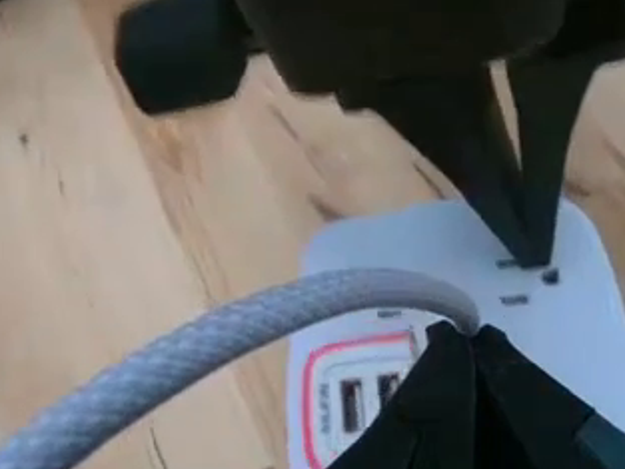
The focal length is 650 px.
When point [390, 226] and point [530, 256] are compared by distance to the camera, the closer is point [530, 256].
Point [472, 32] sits 104 mm from the camera.
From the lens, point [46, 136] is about 336 mm away.
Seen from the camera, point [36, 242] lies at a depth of 304 mm.
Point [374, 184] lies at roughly 274 mm from the camera.
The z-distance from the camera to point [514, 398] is 75 mm.
